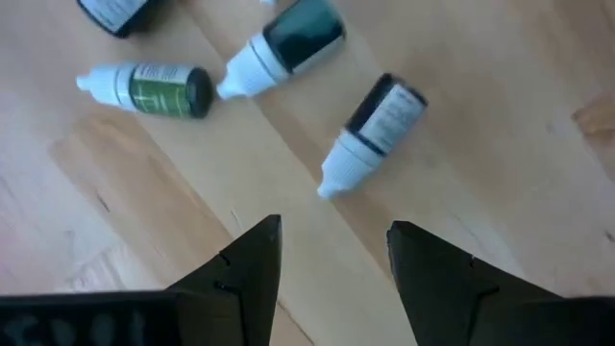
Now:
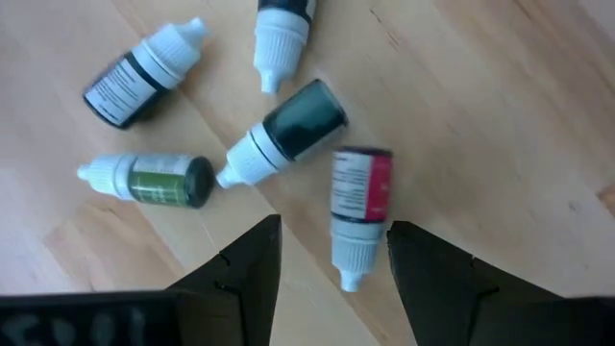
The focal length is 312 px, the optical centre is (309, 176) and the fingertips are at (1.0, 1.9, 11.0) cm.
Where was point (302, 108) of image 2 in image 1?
[301, 16]
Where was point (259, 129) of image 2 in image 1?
[260, 38]
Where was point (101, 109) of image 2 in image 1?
[96, 13]
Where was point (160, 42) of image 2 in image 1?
out of view
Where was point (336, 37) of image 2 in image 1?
out of view
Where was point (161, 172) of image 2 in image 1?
[163, 80]
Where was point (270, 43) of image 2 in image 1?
out of view
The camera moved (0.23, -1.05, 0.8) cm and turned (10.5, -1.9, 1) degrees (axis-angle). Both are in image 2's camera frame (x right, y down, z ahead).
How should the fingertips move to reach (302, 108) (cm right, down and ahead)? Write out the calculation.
Match in image 1: (301, 16)
Lens distortion: small
With the camera's turn undone = (301, 16) rotated by (-10.5, 1.9, -1) degrees = (309, 83)
Shift in y = 83 - 108 = -25 px
Pixels from centre = 83 - 176 = -93 px
Depth = (focal length · move down - pixels from centre · move ahead) / shift = (312 · (-1.05) - (-93) · 0.8) / (-25) = (-327.6 - (-74.4)) / (-25) = -253.2 / (-25) = 10.1 cm
Right of the camera = (x - centre x) · depth / focal length = (302 - 309) · 10.1 / 312 = -0.2 cm
Down from the camera = (y - centre y) · depth / focal length = (108 - 176) · 10.1 / 312 = -2.2 cm
From the fingertips = (right, down, depth) - fingertips = (-0.2, -2.2, 10.1) - (1.0, 1.9, 11.0) = (-1.2, -4.1, -0.9) cm
Between the fingers? no
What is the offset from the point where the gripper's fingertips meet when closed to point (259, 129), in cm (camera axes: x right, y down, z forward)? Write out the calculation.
Match in image 1: (260, 38)
Lens distortion: small
With the camera's turn undone = (260, 38) rotated by (-10.5, 1.9, -1) degrees = (271, 103)
Shift in y = 103 - 129 = -26 px
Pixels from centre = 103 - 176 = -73 px
Depth = (focal length · move down - pixels from centre · move ahead) / shift = (312 · (-1.05) - (-73) · 0.8) / (-26) = (-327.6 - (-58.4)) / (-26) = -269.2 / (-26) = 10.4 cm
Right of the camera = (x - centre x) · depth / focal length = (259 - 309) · 10.4 / 312 = -1.7 cm
Down from the camera = (y - centre y) · depth / focal length = (129 - 176) · 10.4 / 312 = -1.6 cm
From the fingertips = (right, down, depth) - fingertips = (-1.7, -1.6, 10.4) - (1.0, 1.9, 11.0) = (-2.7, -3.5, -0.6) cm
Between the fingers? no
